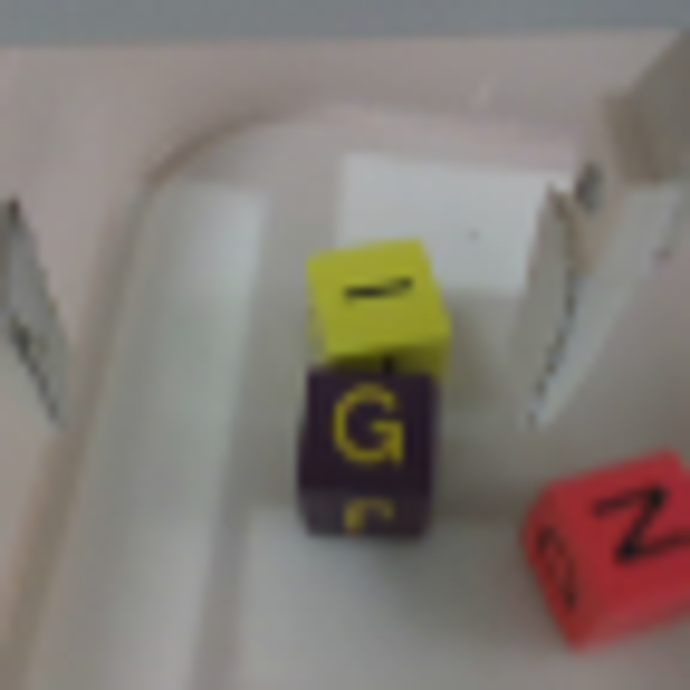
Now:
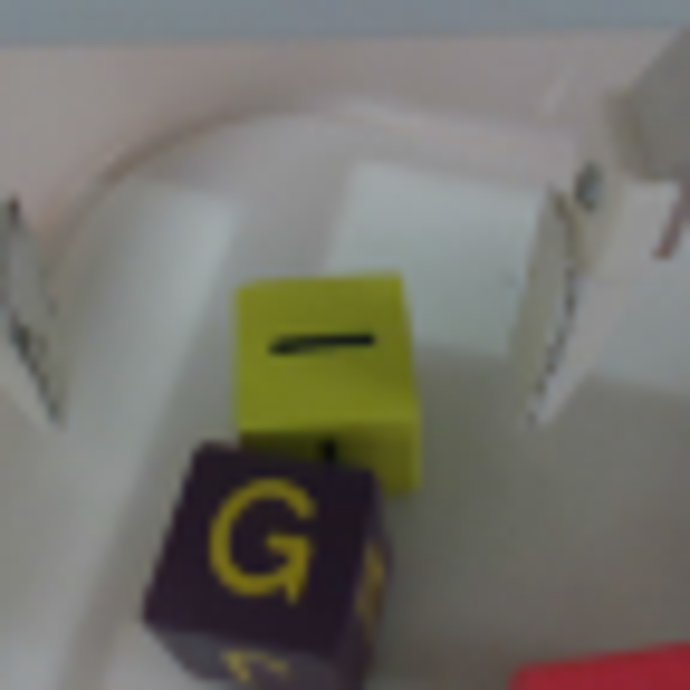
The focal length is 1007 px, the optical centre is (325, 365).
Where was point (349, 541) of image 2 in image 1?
[426, 420]
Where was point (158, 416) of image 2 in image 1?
[240, 357]
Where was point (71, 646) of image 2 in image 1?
[217, 525]
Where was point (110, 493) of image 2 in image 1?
[217, 417]
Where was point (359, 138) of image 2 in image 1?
[346, 132]
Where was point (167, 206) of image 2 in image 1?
[208, 196]
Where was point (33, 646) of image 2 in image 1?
[189, 529]
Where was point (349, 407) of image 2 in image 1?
[406, 332]
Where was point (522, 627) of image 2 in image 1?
[526, 471]
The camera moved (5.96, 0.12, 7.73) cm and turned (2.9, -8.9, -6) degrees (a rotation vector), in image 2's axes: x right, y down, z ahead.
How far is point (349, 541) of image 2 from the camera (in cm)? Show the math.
Same point in image 1: (426, 420)
Lens distortion: small
With the camera's turn undone = (426, 420) rotated by (-2.9, 8.9, 6) degrees = (579, 493)
Shift in x = 579 - 349 = 230 px
Pixels from centre = 579 - 325 = 254 px
Depth = (focal length * move right - pixels from centre * move ahead) / shift = (1007 * 5.96 - 254 * 7.73) / 230 = (6001.72 - 1963.42) / 230 = 4038.3 / 230 = 17.6 cm
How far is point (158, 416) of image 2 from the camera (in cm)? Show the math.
Same point in image 1: (240, 357)
Lens distortion: small
With the camera's turn undone = (240, 357) rotated by (-2.9, 8.9, 6) degrees = (395, 407)
Shift in x = 395 - 158 = 237 px
Pixels from centre = 395 - 325 = 70 px
Depth = (focal length * move right - pixels from centre * move ahead) / shift = (1007 * 5.96 - 70 * 7.73) / 237 = (6001.72 - 541.1) / 237 = 5460.62 / 237 = 23.0 cm
